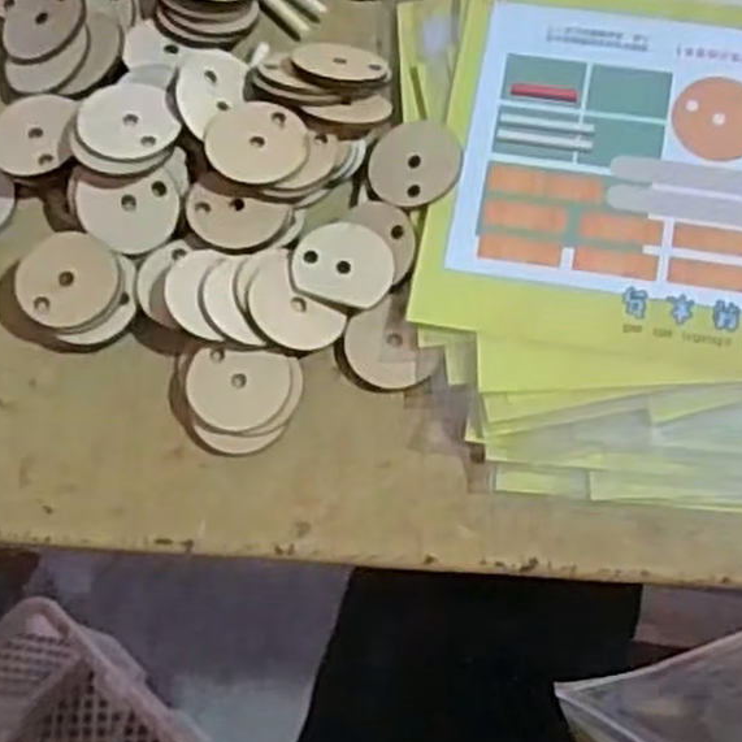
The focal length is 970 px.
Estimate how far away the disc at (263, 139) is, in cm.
34.4
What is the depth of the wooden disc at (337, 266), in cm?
34.4
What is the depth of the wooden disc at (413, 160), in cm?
35.7
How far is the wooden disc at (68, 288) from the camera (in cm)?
33.8
